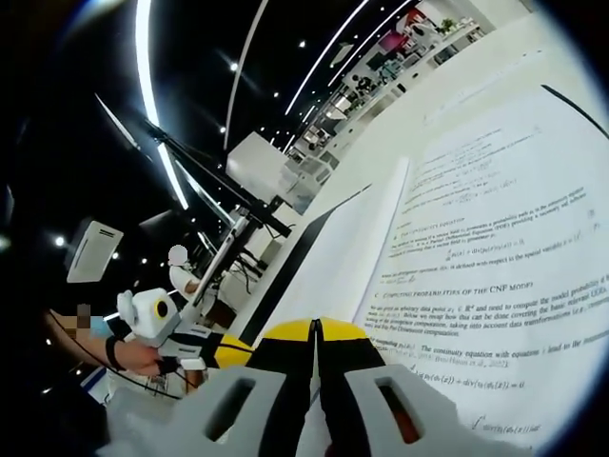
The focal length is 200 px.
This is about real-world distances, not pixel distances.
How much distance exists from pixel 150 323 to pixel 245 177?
15.253ft

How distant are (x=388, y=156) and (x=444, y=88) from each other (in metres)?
0.240

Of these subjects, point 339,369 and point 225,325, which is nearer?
point 339,369

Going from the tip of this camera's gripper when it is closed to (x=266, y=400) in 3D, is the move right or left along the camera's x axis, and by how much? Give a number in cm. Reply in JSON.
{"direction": "left", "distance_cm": 1.7}

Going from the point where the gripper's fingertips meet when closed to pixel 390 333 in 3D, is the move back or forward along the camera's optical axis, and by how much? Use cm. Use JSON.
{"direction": "back", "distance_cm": 3.6}

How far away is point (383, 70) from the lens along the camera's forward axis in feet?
11.955

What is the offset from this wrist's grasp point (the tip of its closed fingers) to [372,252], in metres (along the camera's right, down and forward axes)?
(0.046, -0.045, 0.035)

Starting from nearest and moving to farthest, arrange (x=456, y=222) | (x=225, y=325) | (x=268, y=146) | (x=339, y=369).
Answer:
(x=339, y=369) → (x=456, y=222) → (x=225, y=325) → (x=268, y=146)

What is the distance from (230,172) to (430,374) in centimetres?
515.3

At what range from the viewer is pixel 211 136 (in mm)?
3418

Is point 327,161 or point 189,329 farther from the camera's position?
point 327,161

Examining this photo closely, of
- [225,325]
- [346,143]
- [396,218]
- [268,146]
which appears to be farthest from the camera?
[268,146]

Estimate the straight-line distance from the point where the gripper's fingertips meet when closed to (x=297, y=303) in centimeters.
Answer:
10.1

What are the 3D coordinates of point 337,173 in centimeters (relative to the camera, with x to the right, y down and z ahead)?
(7.8, -18.6, 61.2)

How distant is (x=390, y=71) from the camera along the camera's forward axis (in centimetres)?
356.5

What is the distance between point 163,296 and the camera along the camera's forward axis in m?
0.207

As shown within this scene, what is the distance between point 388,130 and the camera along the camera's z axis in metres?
0.433

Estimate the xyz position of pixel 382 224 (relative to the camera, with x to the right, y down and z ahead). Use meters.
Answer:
(0.064, -0.008, 0.177)

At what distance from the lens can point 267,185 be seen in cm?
421.8

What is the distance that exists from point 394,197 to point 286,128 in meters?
5.748

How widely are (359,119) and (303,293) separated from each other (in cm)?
265.0

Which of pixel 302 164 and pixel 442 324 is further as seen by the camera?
pixel 302 164

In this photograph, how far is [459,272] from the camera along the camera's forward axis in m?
0.077

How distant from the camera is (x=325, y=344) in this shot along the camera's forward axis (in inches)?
3.15

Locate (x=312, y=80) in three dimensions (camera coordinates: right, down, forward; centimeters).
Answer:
(0.5, -430.3, 448.9)

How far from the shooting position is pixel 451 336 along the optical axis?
0.197 feet

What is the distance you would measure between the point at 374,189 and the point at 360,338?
204 mm
